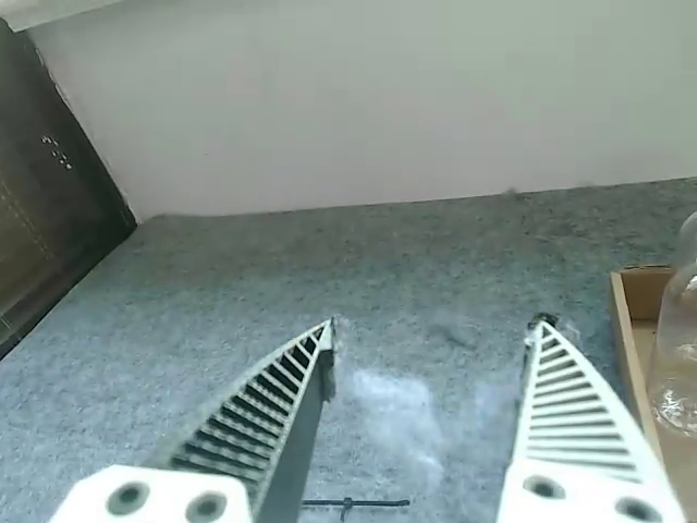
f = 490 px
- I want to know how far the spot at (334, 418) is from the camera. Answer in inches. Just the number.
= 12.6
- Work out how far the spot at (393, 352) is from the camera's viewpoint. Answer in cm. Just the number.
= 35.1
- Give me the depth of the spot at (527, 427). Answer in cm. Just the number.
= 8.9
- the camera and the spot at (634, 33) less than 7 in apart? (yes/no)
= No.
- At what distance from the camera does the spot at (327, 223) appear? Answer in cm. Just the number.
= 50.9
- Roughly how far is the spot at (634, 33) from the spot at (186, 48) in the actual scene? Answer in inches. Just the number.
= 14.8
